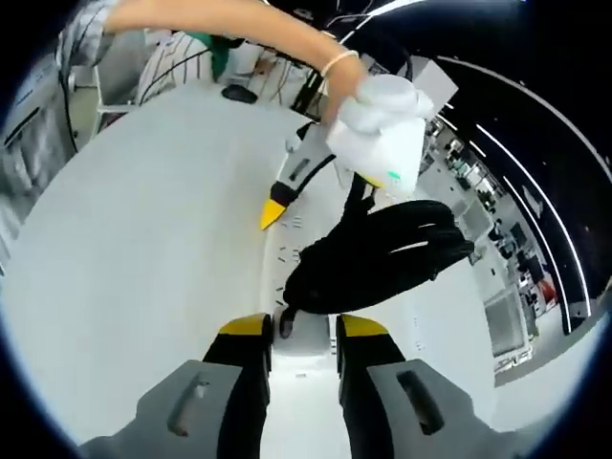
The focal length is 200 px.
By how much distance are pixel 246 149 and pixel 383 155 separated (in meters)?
0.283

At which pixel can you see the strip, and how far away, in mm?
(287, 251), 222 mm

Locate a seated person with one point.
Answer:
(172, 52)

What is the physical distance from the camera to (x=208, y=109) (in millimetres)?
360

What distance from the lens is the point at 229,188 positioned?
25.8cm

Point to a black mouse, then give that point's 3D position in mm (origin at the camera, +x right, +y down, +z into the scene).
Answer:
[239, 93], at (-175, -360, 429)

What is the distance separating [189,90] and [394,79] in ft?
1.800

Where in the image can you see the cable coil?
[382,253]

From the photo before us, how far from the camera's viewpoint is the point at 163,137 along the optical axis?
0.825ft

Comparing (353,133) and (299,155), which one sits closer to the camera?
(353,133)

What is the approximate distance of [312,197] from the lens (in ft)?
1.085

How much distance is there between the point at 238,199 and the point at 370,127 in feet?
0.654

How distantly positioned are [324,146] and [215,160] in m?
0.193

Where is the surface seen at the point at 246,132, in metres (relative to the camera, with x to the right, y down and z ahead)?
(-0.120, -0.194, 0.364)

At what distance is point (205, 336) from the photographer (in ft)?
0.478

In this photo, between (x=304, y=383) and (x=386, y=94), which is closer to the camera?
(x=386, y=94)

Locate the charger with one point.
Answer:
(306,339)

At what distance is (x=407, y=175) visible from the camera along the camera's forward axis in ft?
0.398

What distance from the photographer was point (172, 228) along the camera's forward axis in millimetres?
187

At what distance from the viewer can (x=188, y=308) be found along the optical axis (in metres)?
0.152

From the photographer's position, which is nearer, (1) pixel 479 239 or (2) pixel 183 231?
(2) pixel 183 231

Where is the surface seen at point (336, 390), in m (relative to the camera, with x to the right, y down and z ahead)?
(0.033, 0.174, 0.164)

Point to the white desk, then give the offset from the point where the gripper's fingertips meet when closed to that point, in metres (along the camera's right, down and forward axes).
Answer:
[143,239], offset (-0.180, -0.044, 0.034)
